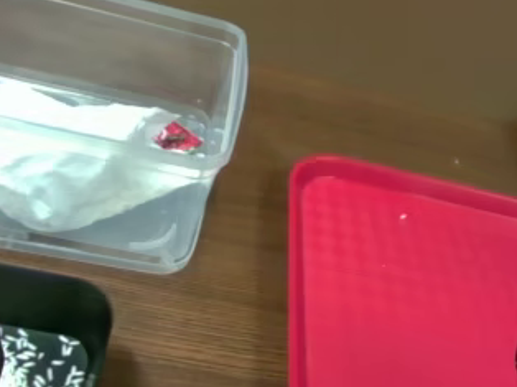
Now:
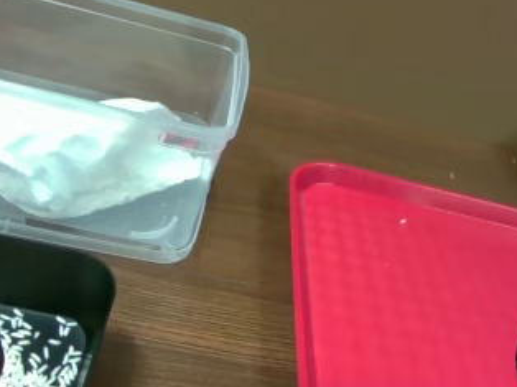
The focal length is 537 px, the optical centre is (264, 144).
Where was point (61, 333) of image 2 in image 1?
[64, 353]
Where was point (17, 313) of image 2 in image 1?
[22, 334]
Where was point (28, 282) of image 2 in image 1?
[31, 304]
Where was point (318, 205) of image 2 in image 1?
[318, 201]
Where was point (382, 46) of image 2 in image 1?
[390, 26]
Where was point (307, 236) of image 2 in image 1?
[306, 237]
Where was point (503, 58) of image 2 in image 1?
[515, 38]
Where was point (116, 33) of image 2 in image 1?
[113, 29]
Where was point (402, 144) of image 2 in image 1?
[408, 127]
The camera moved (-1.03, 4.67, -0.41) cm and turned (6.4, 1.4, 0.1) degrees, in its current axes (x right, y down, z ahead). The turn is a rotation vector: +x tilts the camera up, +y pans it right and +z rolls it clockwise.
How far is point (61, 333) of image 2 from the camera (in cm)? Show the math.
Same point in image 1: (64, 353)
Lens distortion: small
With the camera's turn undone = (64, 353) rotated by (-6.4, -1.4, -0.1) degrees = (38, 428)
Parallax in y = 428 - 333 = 95 px
Pixels from centre = 428 - 144 = 284 px
Depth = (focal length × move down - pixels from centre × move ahead) / parallax = (537 × 4.67 - 284 × (-0.41)) / 95 = (2507.79 - (-116.44)) / 95 = 2624.23 / 95 = 27.6 cm
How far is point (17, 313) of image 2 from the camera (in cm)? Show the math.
Same point in image 1: (22, 334)
Lens distortion: small
With the camera's turn undone = (22, 334) rotated by (-6.4, -1.4, -0.1) degrees = (-6, 408)
Parallax in y = 408 - 313 = 95 px
Pixels from centre = 408 - 144 = 264 px
Depth = (focal length × move down - pixels from centre × move ahead) / parallax = (537 × 4.67 - 264 × (-0.41)) / 95 = (2507.79 - (-108.24)) / 95 = 2616.03 / 95 = 27.5 cm
